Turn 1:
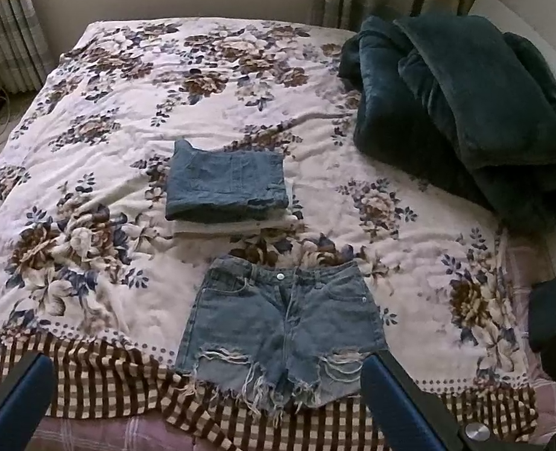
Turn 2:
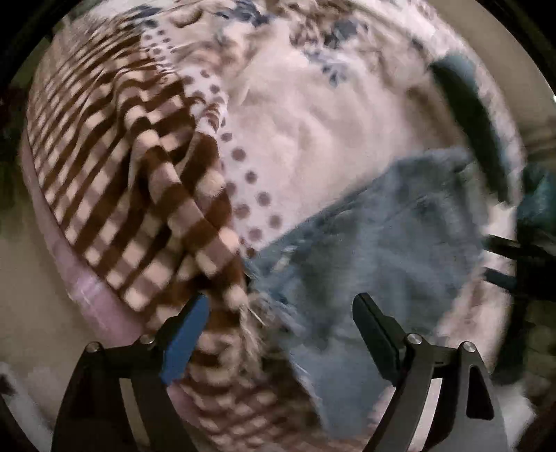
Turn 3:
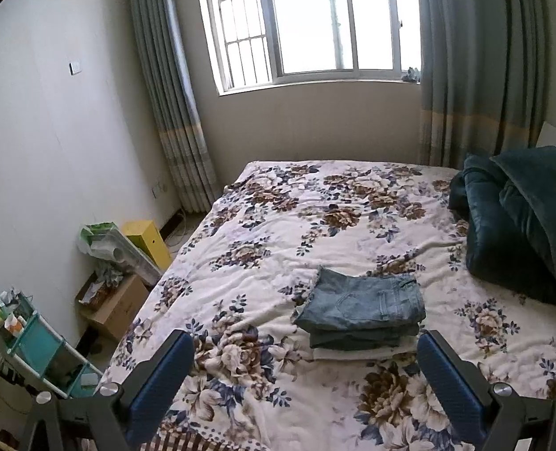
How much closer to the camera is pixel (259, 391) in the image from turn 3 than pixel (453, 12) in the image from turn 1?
94.9 cm.
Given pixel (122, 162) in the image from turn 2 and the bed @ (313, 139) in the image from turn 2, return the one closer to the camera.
Pixel (122, 162) in the image from turn 2.
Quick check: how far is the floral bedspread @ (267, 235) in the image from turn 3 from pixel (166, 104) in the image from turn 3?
About 142.1 cm.
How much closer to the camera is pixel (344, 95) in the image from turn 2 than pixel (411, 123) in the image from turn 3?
125.4 cm.
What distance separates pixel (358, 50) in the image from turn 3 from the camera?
About 144.6 cm.
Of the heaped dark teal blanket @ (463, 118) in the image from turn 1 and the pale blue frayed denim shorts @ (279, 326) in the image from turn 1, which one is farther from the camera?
The heaped dark teal blanket.
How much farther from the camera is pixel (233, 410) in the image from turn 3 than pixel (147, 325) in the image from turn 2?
39.1 cm.
